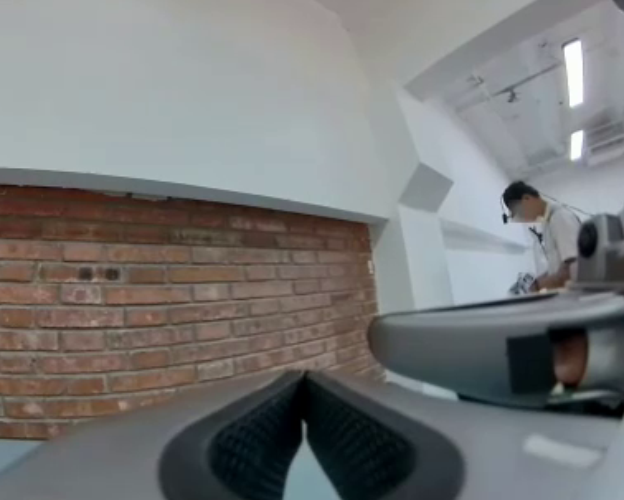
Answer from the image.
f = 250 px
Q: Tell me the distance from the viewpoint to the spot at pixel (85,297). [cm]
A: 48.5 centimetres
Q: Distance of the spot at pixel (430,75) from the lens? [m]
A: 1.082 metres
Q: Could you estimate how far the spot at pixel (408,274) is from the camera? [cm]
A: 104.4 centimetres
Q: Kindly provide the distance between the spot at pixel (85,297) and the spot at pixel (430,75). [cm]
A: 170.0 centimetres
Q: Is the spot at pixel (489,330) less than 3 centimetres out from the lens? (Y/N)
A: N
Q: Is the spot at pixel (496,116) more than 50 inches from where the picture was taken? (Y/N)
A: Y
